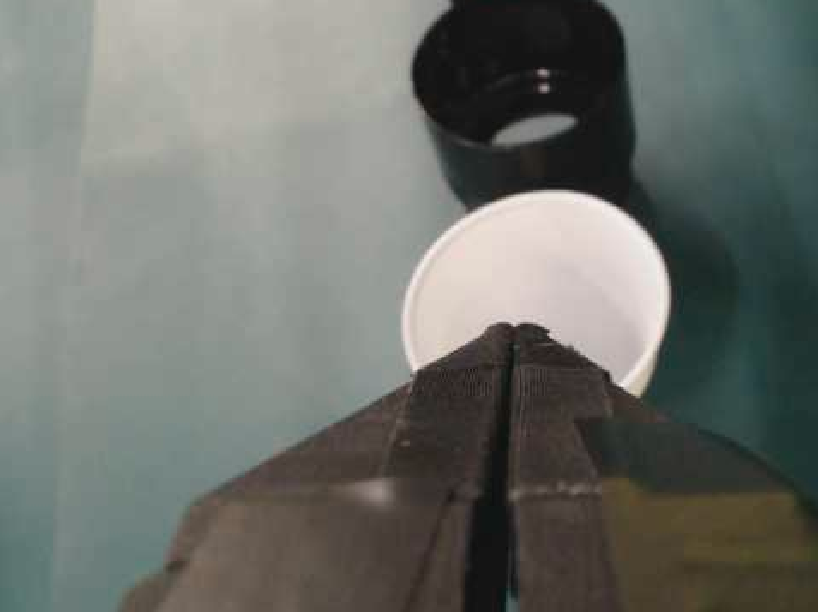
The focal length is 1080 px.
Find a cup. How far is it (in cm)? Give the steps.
Pixel: (556, 261)
Endpoints: (415, 271), (669, 301)
Size in pixels = √((669 − 415)² + (301 − 271)²) = 256 px
Physical size ≈ 7.8 cm
Distance from the camera = focal length × physical size ÷ size in pixels = 1080 × 7.8 ÷ 256 = 32.9 cm
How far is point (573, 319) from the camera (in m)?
0.360
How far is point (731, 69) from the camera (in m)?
0.438
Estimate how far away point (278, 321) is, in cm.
41.1
